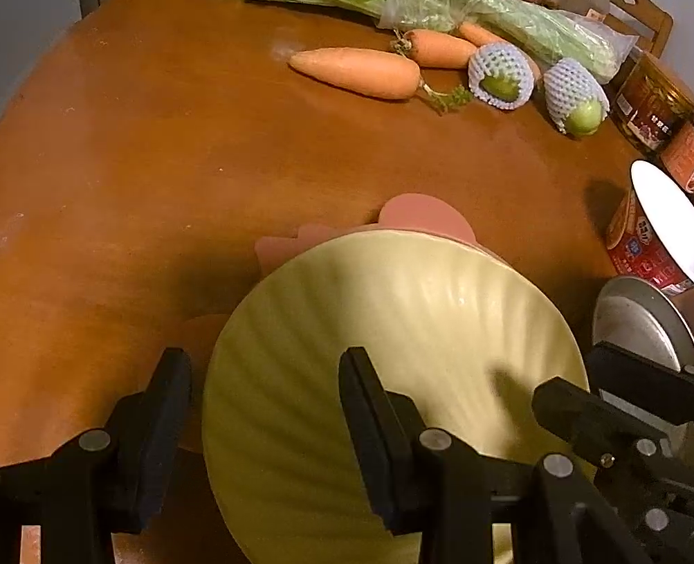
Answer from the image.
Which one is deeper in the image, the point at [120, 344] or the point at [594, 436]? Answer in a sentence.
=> The farther one is the point at [120, 344].
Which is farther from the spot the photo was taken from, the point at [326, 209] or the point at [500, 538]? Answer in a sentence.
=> The point at [326, 209], it's more distant.
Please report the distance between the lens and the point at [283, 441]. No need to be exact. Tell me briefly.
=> Estimated at 124 mm.
